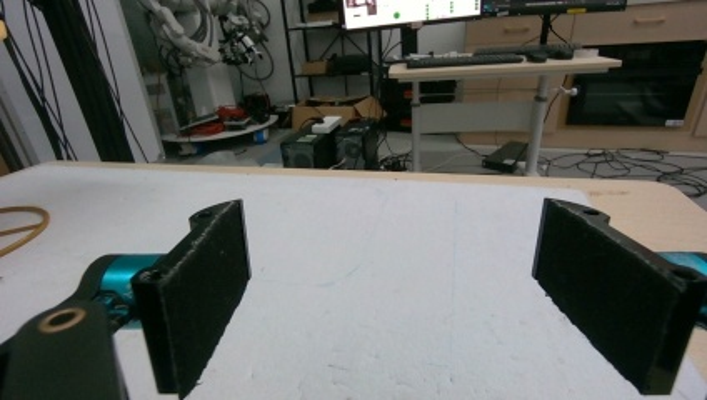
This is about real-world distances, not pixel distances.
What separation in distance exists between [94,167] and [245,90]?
10.733 ft

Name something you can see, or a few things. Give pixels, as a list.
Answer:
- gold ring (20,227)

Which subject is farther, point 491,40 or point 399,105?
point 399,105

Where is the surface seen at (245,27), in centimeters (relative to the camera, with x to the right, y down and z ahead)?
(-91.9, -147.7, 309.4)

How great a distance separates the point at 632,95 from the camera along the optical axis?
2192 mm

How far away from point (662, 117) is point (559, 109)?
56.9 centimetres

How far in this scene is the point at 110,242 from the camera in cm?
34.7

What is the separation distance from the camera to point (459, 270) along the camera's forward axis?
27.2 centimetres

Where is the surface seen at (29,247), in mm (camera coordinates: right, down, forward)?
(-314, 47, 349)

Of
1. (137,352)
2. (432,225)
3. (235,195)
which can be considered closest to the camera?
(137,352)

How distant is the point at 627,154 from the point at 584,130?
11.32 inches

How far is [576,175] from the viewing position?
2010 millimetres

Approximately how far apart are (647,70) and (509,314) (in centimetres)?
262.0

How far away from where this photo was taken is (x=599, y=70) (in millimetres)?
1281

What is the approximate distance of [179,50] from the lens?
2672mm

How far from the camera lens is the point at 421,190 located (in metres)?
0.404

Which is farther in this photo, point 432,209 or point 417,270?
point 432,209

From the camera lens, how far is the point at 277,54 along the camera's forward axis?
3360 mm
